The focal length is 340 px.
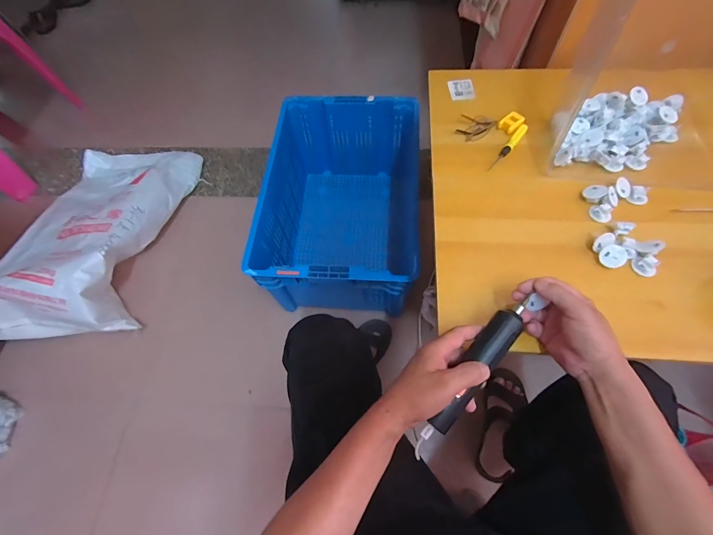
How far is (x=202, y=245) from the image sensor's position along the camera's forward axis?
3.874ft

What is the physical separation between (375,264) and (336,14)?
130.9 centimetres

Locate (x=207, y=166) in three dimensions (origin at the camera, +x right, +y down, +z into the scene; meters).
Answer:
(-0.575, -0.388, 1.296)

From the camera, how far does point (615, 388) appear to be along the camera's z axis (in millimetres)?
355

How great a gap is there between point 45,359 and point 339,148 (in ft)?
3.581

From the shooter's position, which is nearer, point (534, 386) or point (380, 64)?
point (534, 386)

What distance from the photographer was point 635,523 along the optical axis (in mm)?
326

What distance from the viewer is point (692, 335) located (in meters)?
0.457

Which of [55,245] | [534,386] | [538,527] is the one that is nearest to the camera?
[538,527]

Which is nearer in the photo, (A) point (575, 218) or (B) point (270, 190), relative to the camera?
(A) point (575, 218)

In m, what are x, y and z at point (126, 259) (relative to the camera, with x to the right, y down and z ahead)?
(-0.743, -0.025, 1.086)

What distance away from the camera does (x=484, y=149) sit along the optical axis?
60.5 cm

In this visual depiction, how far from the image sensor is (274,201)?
923mm

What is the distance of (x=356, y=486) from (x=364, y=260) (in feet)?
2.655

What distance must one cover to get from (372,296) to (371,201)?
16.37 inches

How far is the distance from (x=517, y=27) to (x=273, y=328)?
1.133m

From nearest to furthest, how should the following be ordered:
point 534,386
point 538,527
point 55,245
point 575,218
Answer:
1. point 538,527
2. point 575,218
3. point 534,386
4. point 55,245

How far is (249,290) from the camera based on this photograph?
123.0 centimetres

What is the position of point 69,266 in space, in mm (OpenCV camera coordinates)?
(-751, -2, 881)

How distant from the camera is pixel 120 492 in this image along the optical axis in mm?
868

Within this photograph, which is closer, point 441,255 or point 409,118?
point 441,255

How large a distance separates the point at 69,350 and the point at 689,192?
1.528 m

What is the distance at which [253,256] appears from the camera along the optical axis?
0.796m
